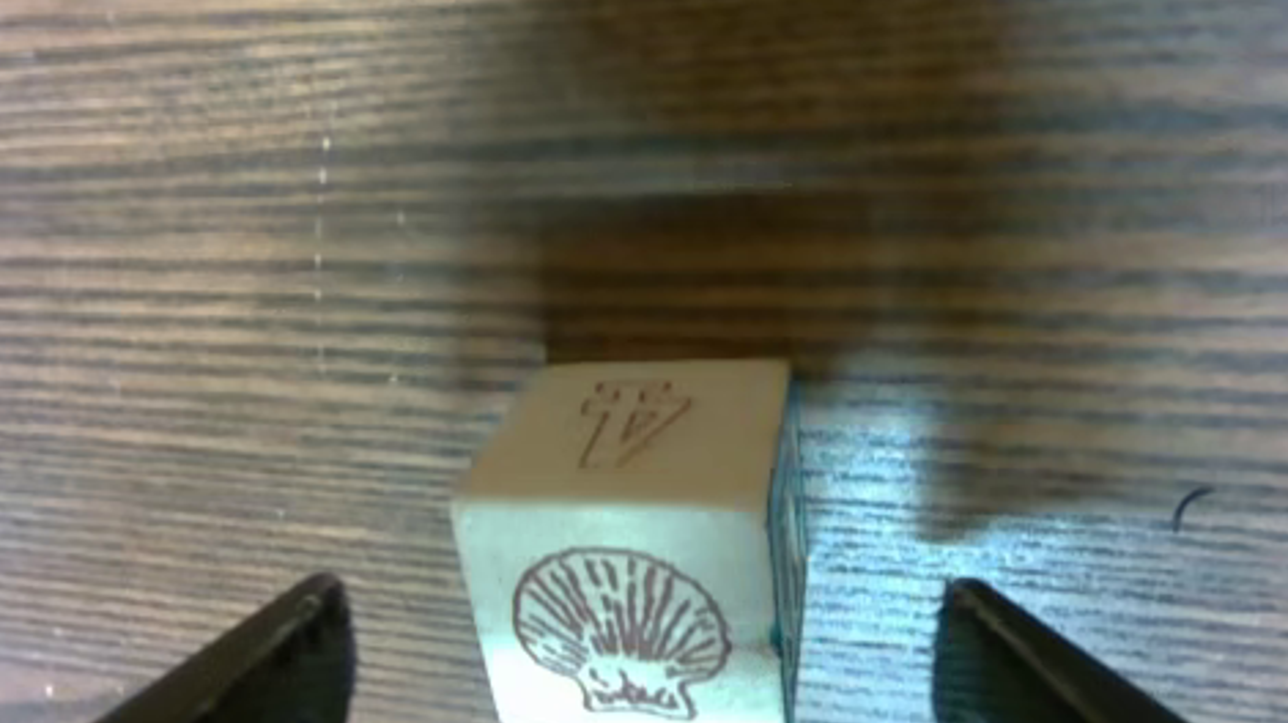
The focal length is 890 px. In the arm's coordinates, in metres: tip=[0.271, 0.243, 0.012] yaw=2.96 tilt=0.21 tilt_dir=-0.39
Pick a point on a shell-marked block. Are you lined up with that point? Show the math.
Shell-marked block: at (626, 508)
Going straight down, the gripper lands at: (636, 625)
Offset right in the image ≈ 0.002 m
Offset up in the image ≈ 0.022 m
Image right, in the arm's axes = (cos(yaw), sin(yaw)) = (cos(2.96), sin(2.96)) = (-0.984, 0.181)
Image up, in the arm's axes = (-sin(yaw), cos(yaw)) = (-0.181, -0.984)
Move = offset right × image right + offset up × image up = 0.002 × (-0.984, 0.181) + 0.022 × (-0.181, -0.984) = (-0.006, -0.021) m
Goal = tip + move = (0.271, 0.243) + (-0.006, -0.021) = (0.265, 0.222) m
Length of the move = √((-0.006)² + (-0.021)²) = 0.022 m
Lined up (within 0.02 m)? 0.022 ≥ 0.02, so no
